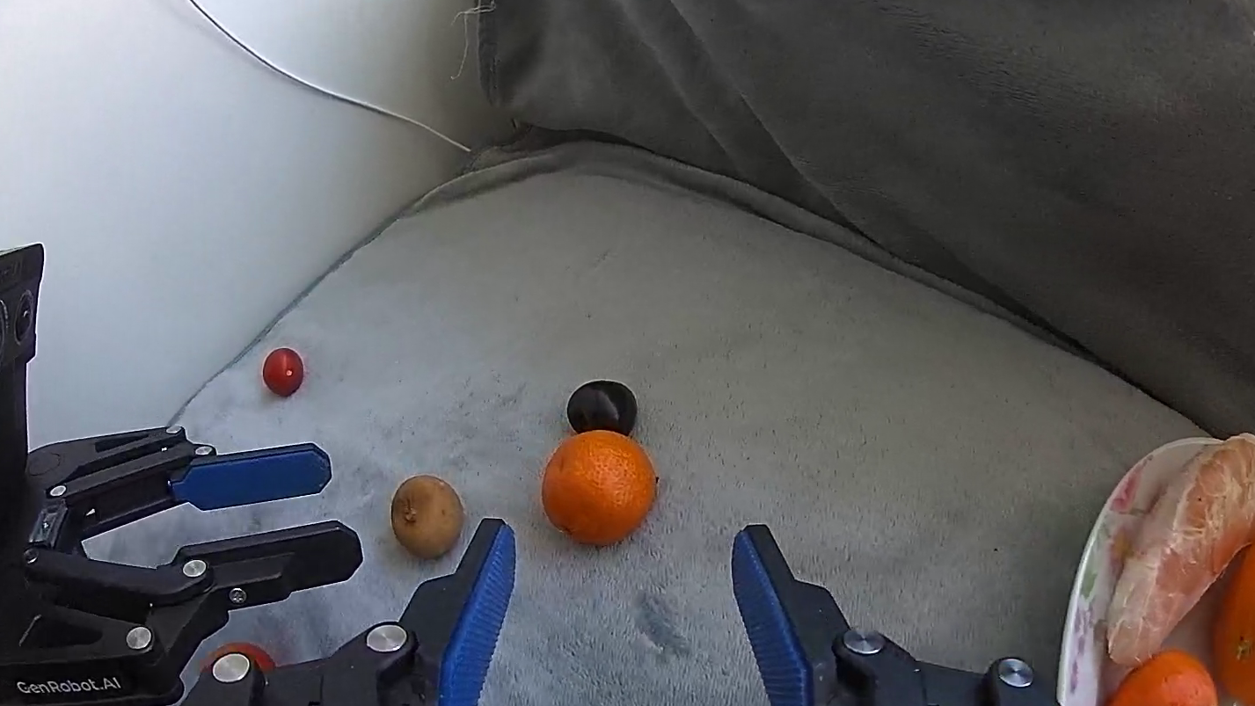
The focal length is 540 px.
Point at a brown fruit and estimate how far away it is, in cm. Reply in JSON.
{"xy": [427, 517], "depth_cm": 16.9}
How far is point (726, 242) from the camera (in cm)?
26.0
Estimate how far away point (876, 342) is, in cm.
20.3
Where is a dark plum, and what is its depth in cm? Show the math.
Location: (603, 407)
Edges: (567, 405), (637, 409)
Apparent span = sqrt((637 - 567)**2 + (409 - 405)**2) = 70 px
Actual span ~ 2.5 cm
Depth = focal length * actual span / apparent span = 540 * 2.5 / 70 = 19.3 cm
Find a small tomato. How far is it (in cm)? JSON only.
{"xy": [284, 369], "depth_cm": 24.5}
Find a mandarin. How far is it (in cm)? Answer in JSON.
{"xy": [599, 486], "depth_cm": 15.6}
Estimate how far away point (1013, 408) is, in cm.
16.9
